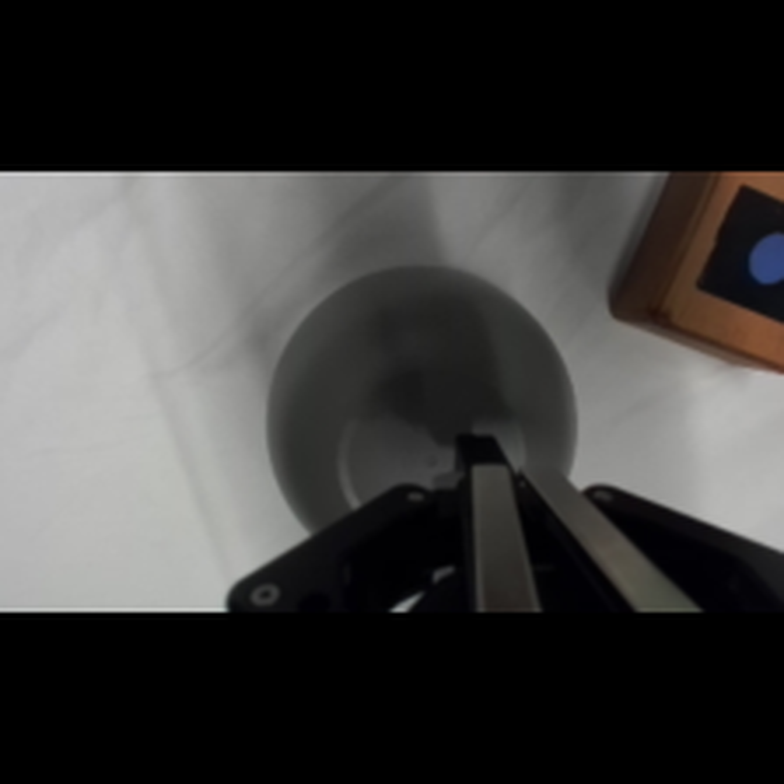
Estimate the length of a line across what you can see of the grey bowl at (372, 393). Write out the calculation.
Physical size ≈ 15.3 cm
Opposite edges: (270, 420), (553, 353)
Apparent size = √((553 - 270)² + (420 - 353)²) = 291 px
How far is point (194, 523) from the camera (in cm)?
26.2
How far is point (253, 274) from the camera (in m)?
0.233
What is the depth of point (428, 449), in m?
0.181
